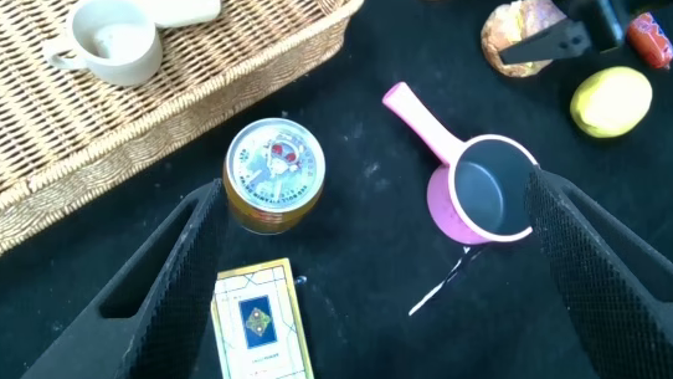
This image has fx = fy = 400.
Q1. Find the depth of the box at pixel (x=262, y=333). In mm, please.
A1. 289 millimeters

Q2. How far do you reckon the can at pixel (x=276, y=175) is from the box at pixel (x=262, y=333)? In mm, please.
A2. 122 millimeters

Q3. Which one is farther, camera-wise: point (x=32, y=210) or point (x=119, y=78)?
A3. point (x=119, y=78)

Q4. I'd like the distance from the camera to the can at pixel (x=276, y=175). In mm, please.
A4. 245 millimeters

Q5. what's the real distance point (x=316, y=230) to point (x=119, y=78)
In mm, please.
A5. 185 millimeters

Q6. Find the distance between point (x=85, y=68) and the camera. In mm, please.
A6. 311 millimeters

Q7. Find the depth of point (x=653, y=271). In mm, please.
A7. 80 millimeters

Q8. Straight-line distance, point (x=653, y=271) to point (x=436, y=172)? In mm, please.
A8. 276 millimeters

